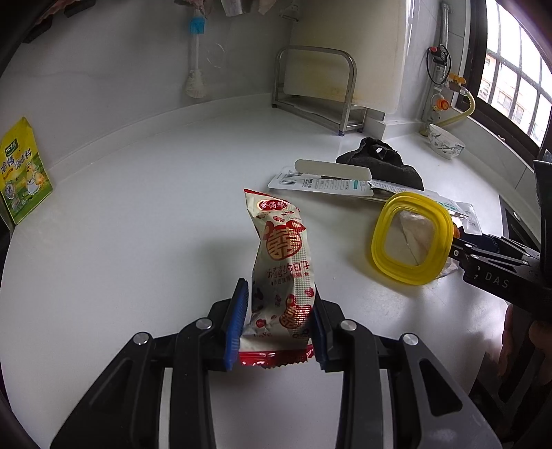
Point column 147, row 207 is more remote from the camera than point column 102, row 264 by 5.3 centimetres.
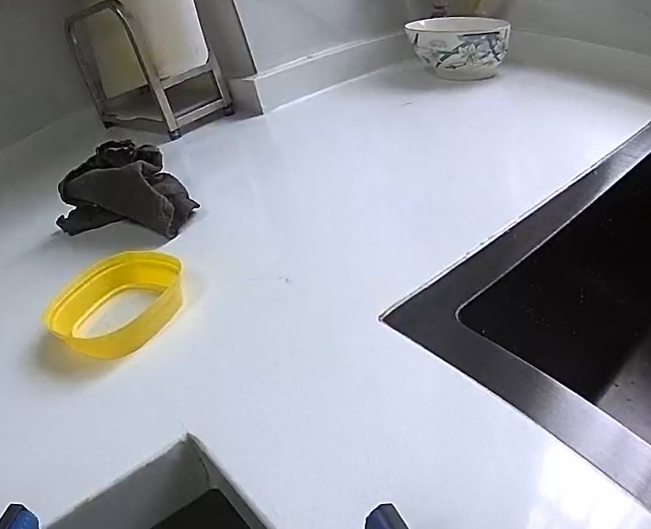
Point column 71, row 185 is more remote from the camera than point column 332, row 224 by 4.7 centimetres.
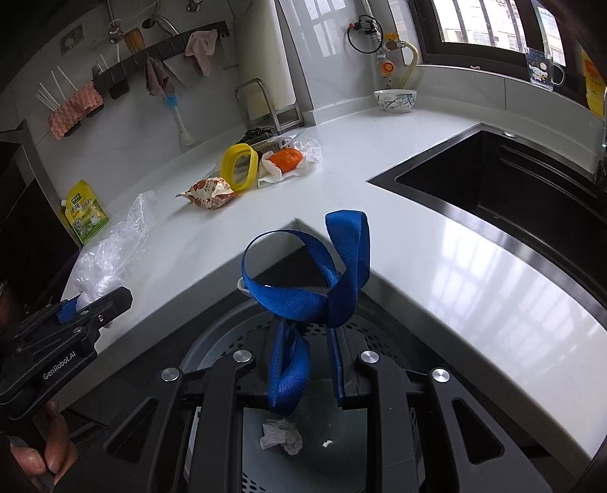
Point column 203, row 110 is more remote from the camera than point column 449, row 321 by 44.3 centimetres.
